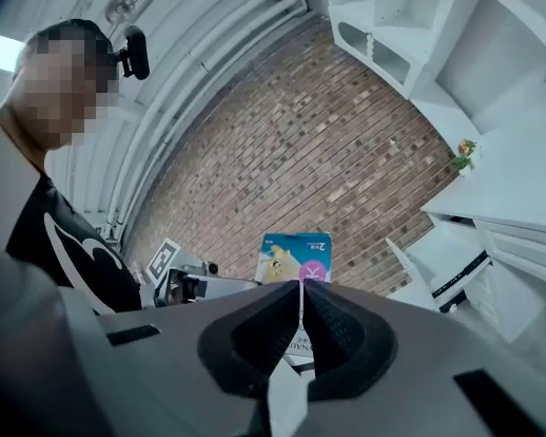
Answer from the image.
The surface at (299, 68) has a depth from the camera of 35.6 inches.
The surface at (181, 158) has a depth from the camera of 60.1 inches.
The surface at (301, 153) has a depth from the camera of 38.3 inches.
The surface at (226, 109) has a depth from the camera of 48.4 inches.
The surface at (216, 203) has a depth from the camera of 52.6 inches.
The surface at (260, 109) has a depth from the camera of 42.4 inches.
